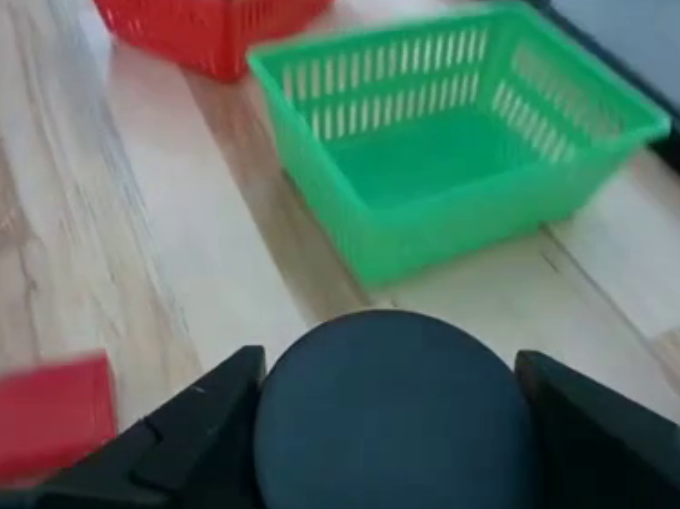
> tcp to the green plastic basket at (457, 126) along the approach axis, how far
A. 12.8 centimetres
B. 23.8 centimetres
B
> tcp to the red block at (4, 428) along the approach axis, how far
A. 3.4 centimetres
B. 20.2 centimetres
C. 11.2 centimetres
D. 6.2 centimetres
D
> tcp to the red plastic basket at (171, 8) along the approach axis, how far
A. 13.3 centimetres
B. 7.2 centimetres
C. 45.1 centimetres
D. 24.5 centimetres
D
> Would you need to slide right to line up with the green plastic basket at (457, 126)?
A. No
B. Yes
B
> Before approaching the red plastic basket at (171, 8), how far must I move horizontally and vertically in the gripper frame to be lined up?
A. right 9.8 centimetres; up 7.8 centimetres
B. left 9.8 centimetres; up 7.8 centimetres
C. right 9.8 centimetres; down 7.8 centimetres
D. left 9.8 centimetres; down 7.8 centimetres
B
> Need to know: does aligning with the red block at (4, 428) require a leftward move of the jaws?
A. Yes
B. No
A
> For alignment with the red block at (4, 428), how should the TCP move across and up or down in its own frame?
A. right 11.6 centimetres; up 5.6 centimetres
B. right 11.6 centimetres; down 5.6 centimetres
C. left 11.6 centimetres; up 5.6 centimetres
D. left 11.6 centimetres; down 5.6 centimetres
D
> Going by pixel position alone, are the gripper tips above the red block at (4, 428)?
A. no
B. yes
B
